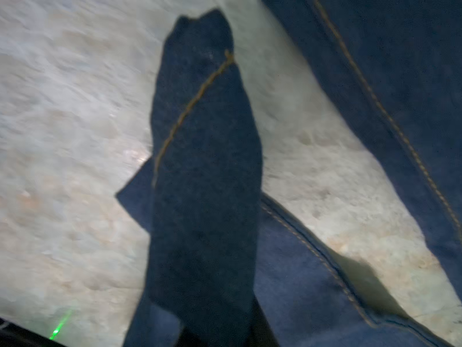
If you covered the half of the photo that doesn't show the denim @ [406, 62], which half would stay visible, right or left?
right
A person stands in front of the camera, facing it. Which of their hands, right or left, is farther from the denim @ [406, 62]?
right
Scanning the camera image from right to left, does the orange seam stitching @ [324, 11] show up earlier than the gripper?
yes
